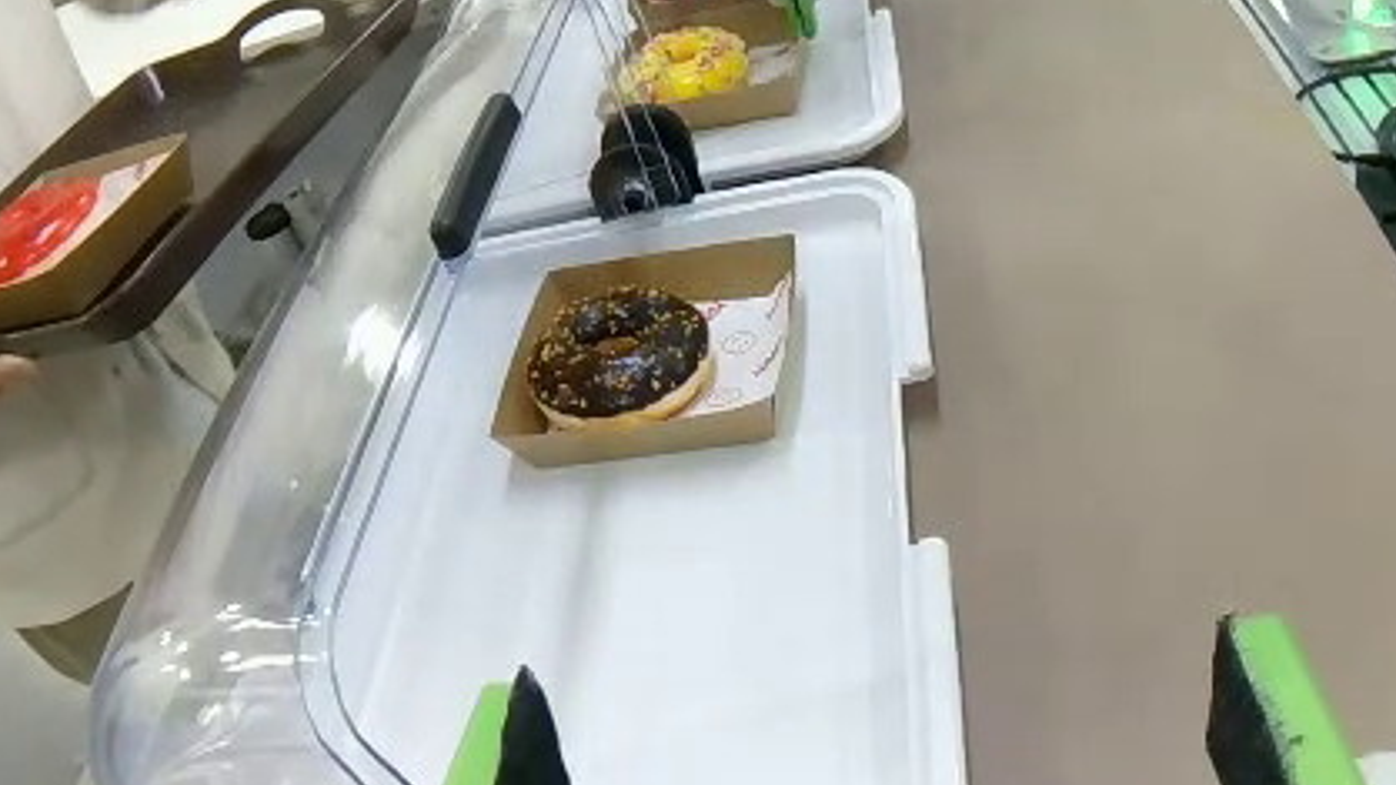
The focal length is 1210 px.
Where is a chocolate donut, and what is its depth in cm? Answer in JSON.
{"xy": [622, 355], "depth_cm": 58.8}
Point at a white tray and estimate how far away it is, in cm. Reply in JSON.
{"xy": [726, 619], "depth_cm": 48.3}
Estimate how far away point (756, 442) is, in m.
0.557
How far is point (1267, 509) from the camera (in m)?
0.464
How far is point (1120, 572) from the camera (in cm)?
46.0
